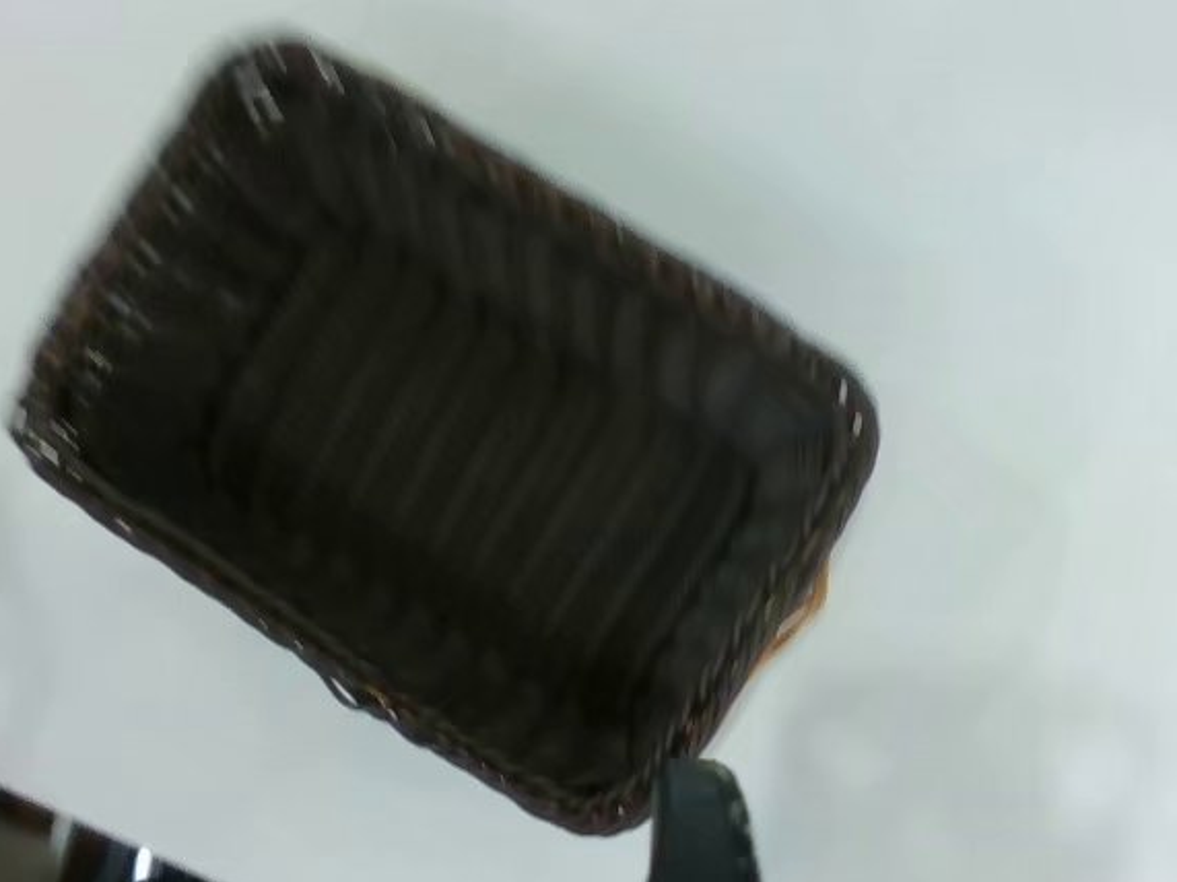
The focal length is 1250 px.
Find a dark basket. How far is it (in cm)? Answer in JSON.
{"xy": [456, 435], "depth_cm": 59.3}
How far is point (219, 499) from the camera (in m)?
0.60
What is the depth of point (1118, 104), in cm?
56.6
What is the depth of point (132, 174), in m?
0.66
